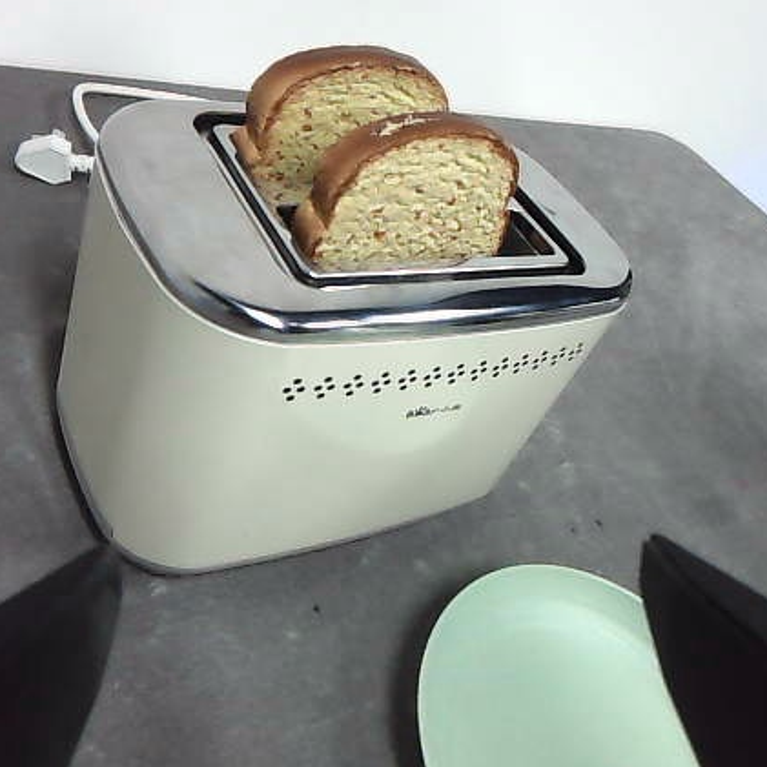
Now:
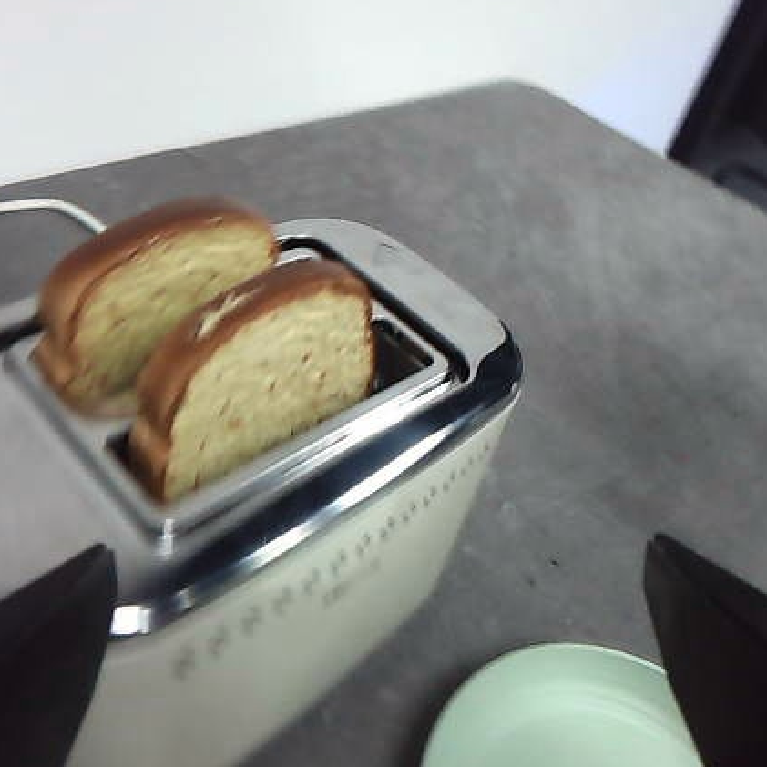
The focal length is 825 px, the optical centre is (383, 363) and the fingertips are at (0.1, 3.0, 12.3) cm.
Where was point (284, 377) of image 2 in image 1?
[429, 212]
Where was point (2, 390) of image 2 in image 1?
[205, 148]
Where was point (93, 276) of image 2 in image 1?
[303, 76]
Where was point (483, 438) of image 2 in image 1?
[581, 331]
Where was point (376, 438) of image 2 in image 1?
[490, 285]
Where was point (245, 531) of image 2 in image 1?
[369, 305]
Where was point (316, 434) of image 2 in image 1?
[442, 265]
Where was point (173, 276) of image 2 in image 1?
[360, 106]
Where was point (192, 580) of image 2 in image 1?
[320, 318]
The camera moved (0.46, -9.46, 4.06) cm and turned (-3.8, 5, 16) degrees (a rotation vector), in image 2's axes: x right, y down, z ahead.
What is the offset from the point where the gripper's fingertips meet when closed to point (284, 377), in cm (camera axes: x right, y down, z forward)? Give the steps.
In image 1: (429, 212)
Lens distortion: small
Without the rotation = (429, 212) rotated by (3.8, -5, -16) degrees = (306, 158)
Parallax in y = 158 - 377 = -219 px
Pixels from centre = 158 - 363 = -205 px
Depth = (focal length · move down - pixels from centre · move ahead) / parallax = (825 · (-9.46) - (-205) · 4.06) / (-219) = (-7804.5 - (-832.3)) / (-219) = -6972.2 / (-219) = 31.8 cm
Right of the camera = (x - centre x) · depth / focal length = (284 - 383) · 31.8 / 825 = -3.8 cm
Down from the camera = (y - centre y) · depth / focal length = (377 - 363) · 31.8 / 825 = 0.5 cm
From the fingertips = (right, down, depth) - fingertips = (-3.8, 0.5, 31.8) - (0.1, 3.0, 12.3) = (-3.9, -2.5, 19.5) cm
Would the fingertips close on that exact spot? no
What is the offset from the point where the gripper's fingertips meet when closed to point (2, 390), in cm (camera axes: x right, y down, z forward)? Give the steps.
In image 1: (205, 148)
Lens distortion: small
Without the rotation = (205, 148) rotated by (3.8, -5, -16) degrees = (62, 153)
Parallax in y = 153 - 390 = -237 px
Pixels from centre = 153 - 363 = -210 px
Depth = (focal length · move down - pixels from centre · move ahead) / parallax = (825 · (-9.46) - (-210) · 4.06) / (-237) = (-7804.5 - (-852.6)) / (-237) = -6951.9 / (-237) = 29.3 cm
Right of the camera = (x - centre x) · depth / focal length = (2 - 383) · 29.3 / 825 = -13.5 cm
Down from the camera = (y - centre y) · depth / focal length = (390 - 363) · 29.3 / 825 = 1.0 cm
From the fingertips = (right, down, depth) - fingertips = (-13.5, 1.0, 29.3) - (0.1, 3.0, 12.3) = (-13.6, -2.0, 17.0) cm
Would the fingertips close on that exact spot? no
